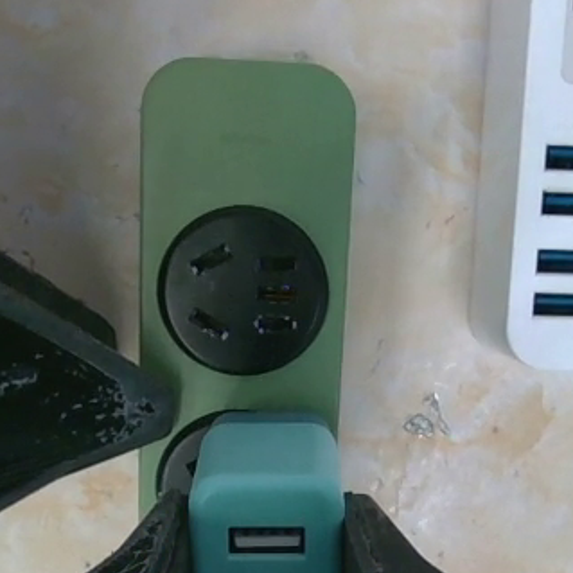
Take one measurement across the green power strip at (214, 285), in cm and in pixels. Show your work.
Real size ~ 4.4 cm
Edge pixels: (140, 285), (345, 287)
Size in pixels = sqrt((345 - 140)**2 + (287 - 285)**2) = 205 px
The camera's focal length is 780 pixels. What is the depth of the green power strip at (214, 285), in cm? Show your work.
Distance from the camera = focal length * real size / size in pixels = 780 * 4.4 / 205 = 16.7 cm
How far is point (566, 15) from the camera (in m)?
0.16
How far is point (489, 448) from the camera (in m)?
0.21
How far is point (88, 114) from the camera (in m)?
0.19
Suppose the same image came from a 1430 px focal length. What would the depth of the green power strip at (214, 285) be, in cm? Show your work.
Distance from the camera = focal length * real size / size in pixels = 1430 * 4.4 / 205 = 30.7 cm
